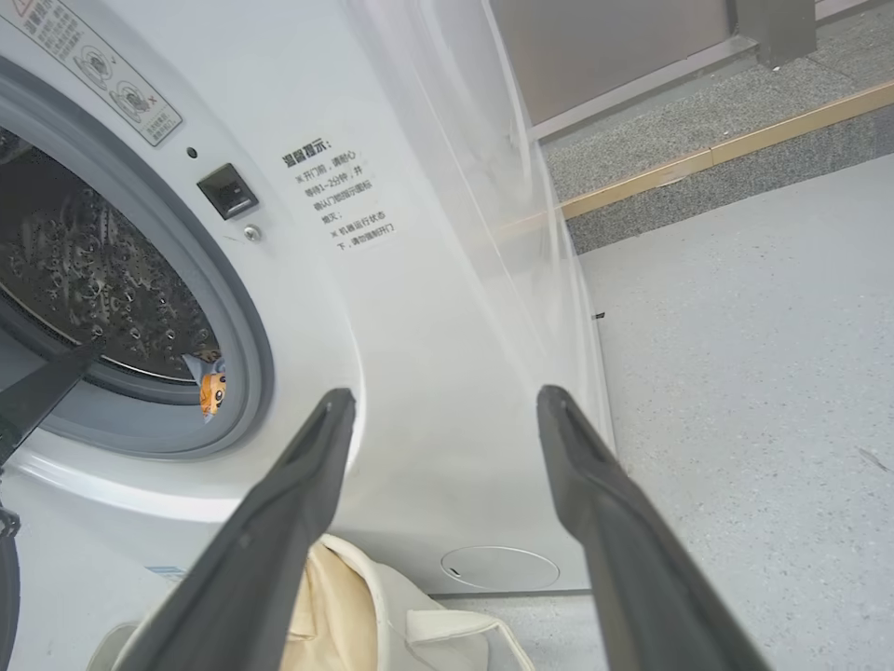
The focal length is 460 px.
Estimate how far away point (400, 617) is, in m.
0.322
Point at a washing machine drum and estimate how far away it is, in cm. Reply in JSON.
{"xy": [33, 250], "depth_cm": 49.2}
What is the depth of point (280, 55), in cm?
16.2
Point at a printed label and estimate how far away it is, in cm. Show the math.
Pixel: (331, 169)
Endpoints: (313, 140), (369, 245)
Size in the image = √((369 - 313)² + (245 - 140)²) = 119 px
Actual size ≈ 4.8 cm
Distance from the camera = focal length × actual size / size in the image = 460 × 4.8 / 119 = 18.6 cm
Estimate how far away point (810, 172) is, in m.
0.745
